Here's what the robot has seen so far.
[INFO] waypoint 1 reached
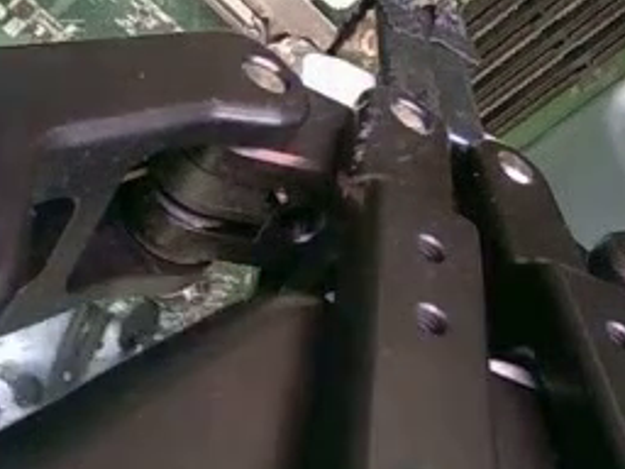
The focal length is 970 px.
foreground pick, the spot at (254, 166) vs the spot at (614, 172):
the spot at (254, 166)
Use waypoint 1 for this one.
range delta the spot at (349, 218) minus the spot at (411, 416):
25 millimeters
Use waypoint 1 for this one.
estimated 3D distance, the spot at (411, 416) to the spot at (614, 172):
189 millimeters
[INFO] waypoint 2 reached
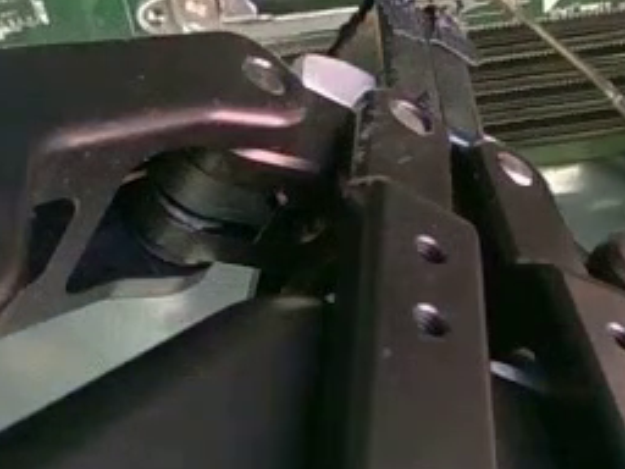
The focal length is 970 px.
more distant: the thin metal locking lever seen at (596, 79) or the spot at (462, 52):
the thin metal locking lever seen at (596, 79)
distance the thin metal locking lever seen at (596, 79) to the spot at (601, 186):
33 millimeters
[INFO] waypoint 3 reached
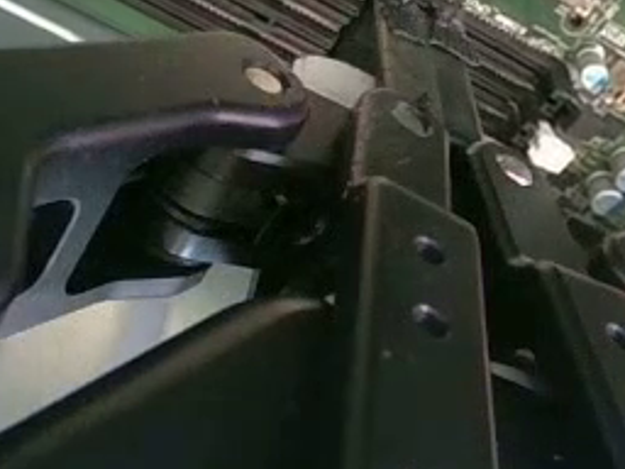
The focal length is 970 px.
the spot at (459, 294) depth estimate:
89 millimeters
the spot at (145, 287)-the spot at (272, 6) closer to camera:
the spot at (145, 287)
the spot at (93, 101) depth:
92 millimeters
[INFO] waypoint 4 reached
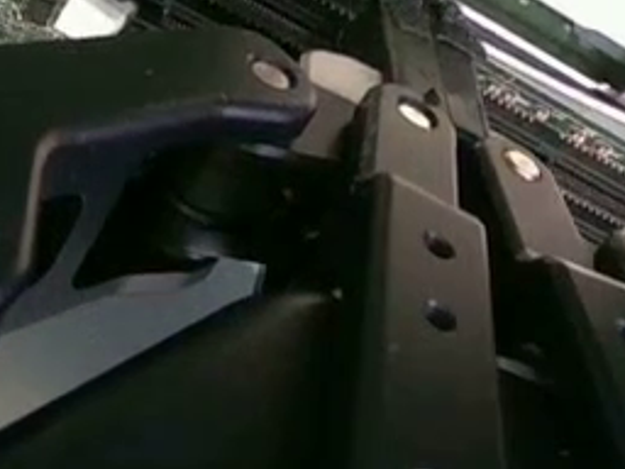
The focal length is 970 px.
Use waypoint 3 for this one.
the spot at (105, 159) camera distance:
92 millimeters
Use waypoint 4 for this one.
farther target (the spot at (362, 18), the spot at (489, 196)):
the spot at (362, 18)
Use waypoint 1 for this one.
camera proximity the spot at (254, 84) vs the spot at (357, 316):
the spot at (357, 316)
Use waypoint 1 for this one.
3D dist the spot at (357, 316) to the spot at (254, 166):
33 millimeters
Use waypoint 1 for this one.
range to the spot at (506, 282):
106 millimeters
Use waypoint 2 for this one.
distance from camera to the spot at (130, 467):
67 millimeters
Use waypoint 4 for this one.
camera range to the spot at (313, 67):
124 millimeters
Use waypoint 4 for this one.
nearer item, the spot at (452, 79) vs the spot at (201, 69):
the spot at (201, 69)
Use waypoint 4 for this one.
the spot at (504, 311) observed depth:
107 millimeters
